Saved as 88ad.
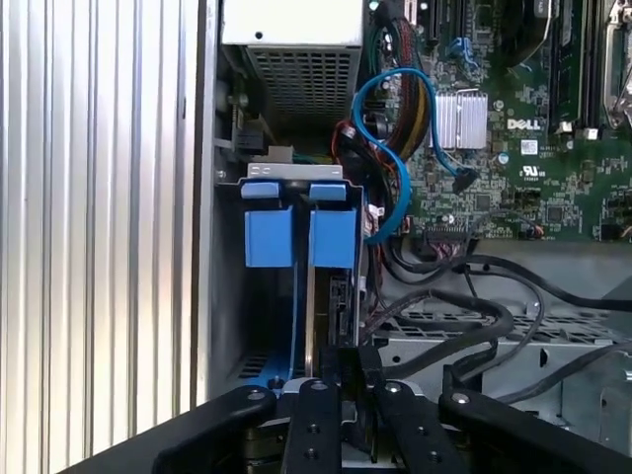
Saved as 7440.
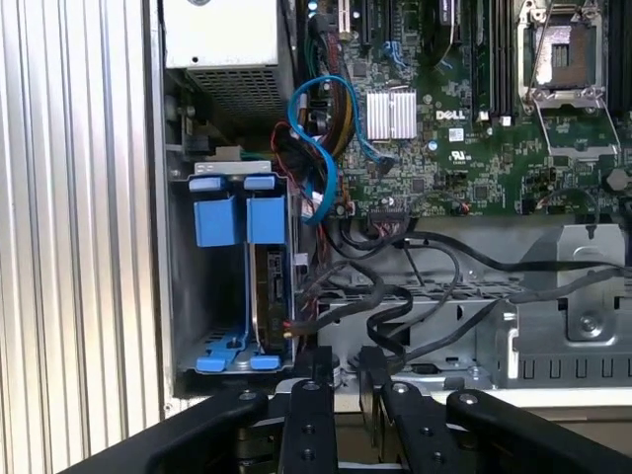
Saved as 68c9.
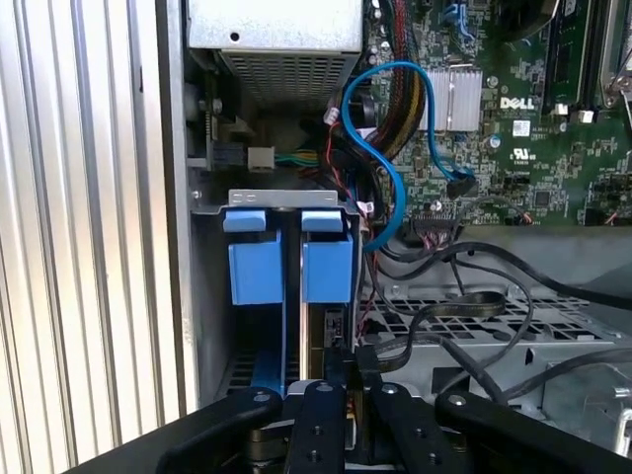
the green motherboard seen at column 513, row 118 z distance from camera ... 0.288 meters.
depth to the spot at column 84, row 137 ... 0.296 meters.
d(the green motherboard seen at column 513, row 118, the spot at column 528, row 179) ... 0.047 meters.
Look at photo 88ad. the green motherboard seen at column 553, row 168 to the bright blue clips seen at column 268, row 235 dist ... 0.251 meters.
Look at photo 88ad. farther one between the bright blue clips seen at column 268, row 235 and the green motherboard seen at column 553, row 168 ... The green motherboard.
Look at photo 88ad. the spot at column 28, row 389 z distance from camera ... 0.348 meters.
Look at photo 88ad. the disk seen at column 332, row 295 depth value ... 0.186 meters.
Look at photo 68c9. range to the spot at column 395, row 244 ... 0.307 meters.
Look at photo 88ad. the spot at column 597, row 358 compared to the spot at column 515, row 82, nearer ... The spot at column 597, row 358.
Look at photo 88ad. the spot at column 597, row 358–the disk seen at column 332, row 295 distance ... 0.146 meters.
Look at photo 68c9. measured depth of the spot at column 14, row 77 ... 0.285 meters.
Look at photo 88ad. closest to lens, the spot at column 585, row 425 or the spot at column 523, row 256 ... The spot at column 585, row 425.
